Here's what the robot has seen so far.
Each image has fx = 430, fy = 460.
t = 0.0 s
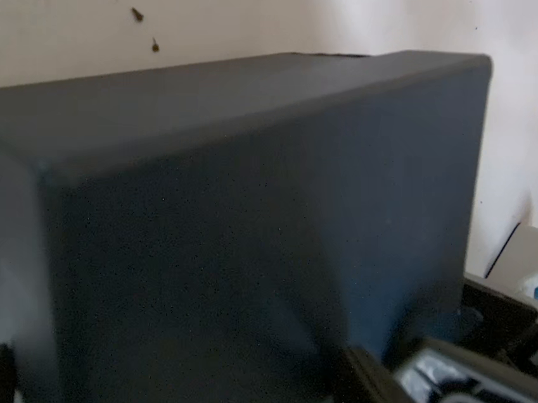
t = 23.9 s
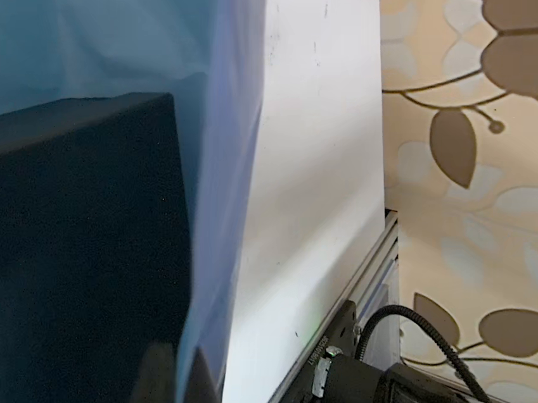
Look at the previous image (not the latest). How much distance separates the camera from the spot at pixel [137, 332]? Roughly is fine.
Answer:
7 cm.
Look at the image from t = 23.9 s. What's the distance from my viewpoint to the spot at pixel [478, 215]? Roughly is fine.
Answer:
70 cm.
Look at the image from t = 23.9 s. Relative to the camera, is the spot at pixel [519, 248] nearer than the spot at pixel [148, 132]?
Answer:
No.
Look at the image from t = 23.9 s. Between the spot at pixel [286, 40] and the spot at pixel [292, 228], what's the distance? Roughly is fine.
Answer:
17 cm.
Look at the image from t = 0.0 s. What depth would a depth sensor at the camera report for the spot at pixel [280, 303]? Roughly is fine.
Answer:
10 cm.
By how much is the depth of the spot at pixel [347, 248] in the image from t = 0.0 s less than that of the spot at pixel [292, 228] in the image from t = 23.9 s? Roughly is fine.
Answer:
32 cm.
